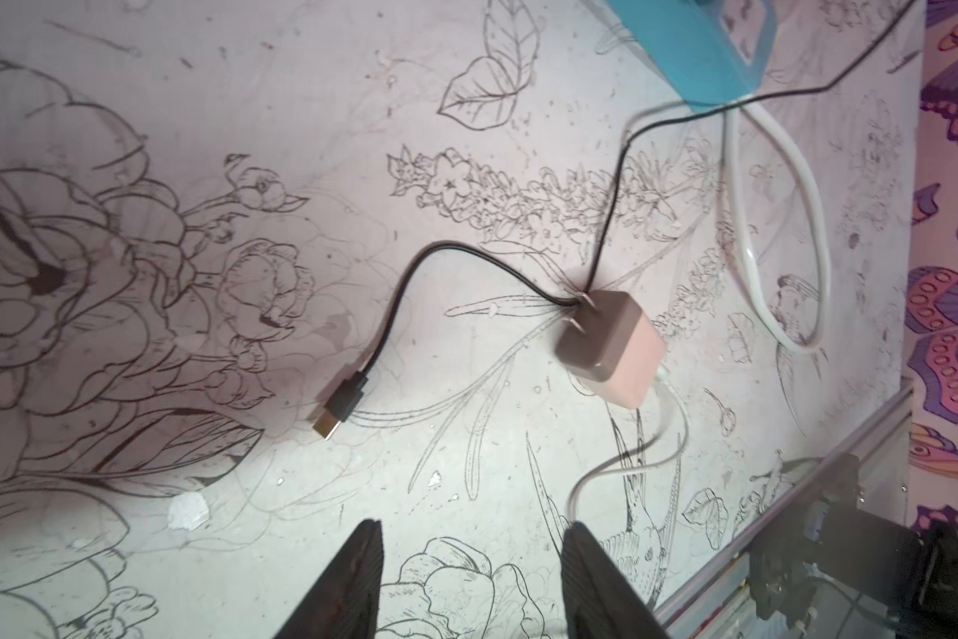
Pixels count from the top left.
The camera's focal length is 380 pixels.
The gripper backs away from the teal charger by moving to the left.
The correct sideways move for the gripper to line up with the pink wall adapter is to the right.
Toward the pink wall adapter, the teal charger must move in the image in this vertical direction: down.
